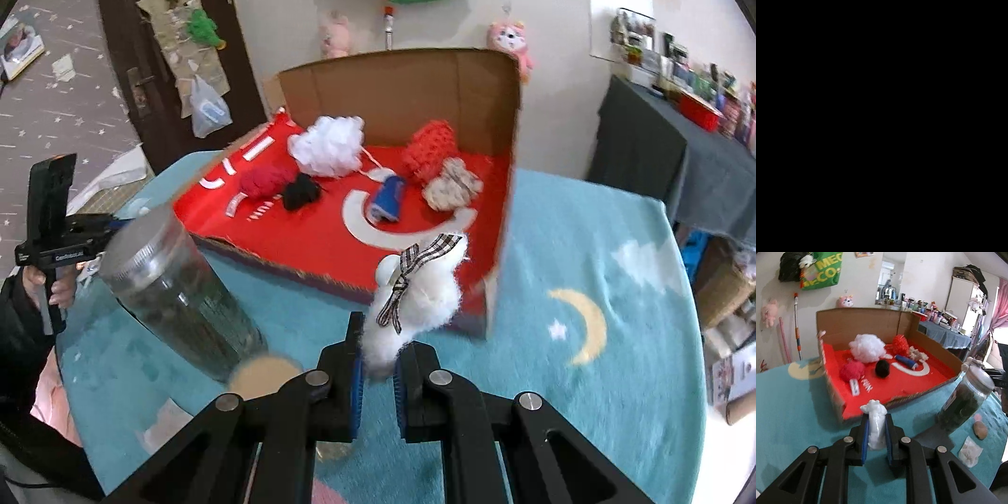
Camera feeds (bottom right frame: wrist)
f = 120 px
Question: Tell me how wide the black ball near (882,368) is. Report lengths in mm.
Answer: about 35 mm

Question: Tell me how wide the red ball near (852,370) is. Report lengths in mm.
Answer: about 43 mm

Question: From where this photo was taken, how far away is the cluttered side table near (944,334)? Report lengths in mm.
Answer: about 887 mm

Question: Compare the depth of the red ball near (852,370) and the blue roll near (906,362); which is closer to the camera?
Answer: the red ball

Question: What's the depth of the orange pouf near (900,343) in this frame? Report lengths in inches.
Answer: about 14.4 in

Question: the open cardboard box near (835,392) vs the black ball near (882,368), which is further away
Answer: the black ball

